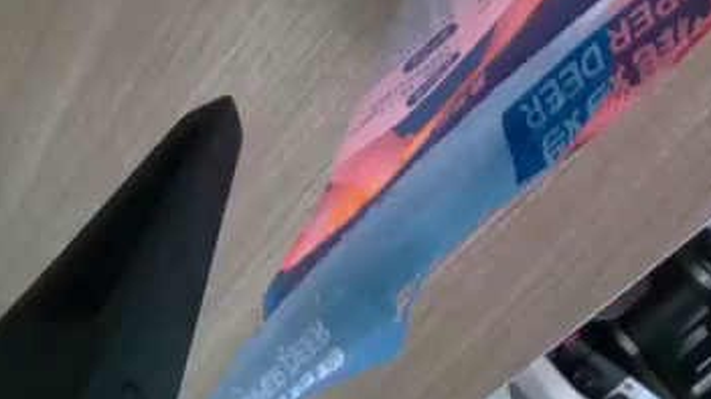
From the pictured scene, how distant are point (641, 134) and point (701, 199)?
3.8 centimetres

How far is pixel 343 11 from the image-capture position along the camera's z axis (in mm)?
259

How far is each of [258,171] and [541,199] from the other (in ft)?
0.413

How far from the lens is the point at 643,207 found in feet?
0.853

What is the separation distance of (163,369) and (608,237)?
219mm

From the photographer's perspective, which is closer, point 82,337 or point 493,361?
point 82,337

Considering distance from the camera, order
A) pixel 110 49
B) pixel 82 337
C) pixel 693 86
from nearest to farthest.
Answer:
pixel 82 337 < pixel 693 86 < pixel 110 49

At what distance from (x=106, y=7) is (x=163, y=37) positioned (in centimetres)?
2.9

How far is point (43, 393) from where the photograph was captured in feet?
0.244

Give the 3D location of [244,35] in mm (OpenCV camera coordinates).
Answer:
(-46, -69, 279)

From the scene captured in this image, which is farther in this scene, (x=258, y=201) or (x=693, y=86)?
(x=258, y=201)

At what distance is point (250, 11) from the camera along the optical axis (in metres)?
0.273

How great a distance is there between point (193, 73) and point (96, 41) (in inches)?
1.92

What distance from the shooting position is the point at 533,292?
0.959ft

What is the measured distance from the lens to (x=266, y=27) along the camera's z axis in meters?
0.273

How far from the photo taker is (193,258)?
107mm

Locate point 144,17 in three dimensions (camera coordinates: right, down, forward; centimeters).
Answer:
(-8.9, -7.9, 29.1)

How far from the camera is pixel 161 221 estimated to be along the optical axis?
97 mm

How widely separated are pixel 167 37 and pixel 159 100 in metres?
0.030

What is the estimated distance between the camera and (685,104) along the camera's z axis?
0.777ft

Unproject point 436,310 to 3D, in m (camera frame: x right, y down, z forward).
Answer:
(0.039, 0.052, 0.314)

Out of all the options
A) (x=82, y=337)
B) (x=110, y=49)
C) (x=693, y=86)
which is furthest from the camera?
(x=110, y=49)
